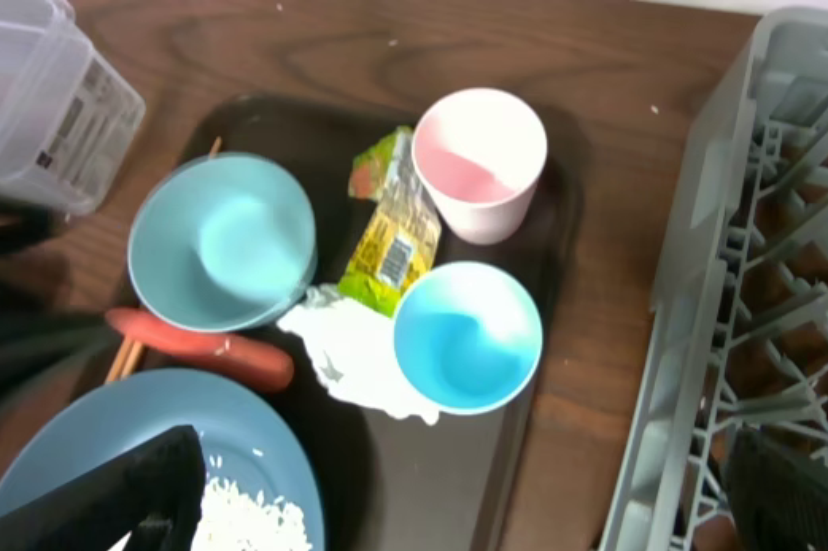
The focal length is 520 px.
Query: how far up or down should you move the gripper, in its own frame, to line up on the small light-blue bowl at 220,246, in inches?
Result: Move the gripper 2.2 in down.
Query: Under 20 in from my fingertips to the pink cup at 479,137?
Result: Yep.
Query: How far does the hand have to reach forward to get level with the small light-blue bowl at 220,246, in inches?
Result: 10.5 in along the approach axis.
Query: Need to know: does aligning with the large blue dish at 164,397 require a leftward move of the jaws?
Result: Yep.
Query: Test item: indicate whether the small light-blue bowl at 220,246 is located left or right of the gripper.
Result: The small light-blue bowl at 220,246? left.
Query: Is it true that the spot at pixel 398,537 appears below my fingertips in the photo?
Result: Yep.
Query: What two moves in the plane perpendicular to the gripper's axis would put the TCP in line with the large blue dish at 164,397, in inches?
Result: Shift 7.4 in left and 4.8 in down.
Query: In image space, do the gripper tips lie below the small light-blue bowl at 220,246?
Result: Yep.
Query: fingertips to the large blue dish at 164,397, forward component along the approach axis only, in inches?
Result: Around 7.1 in to go.
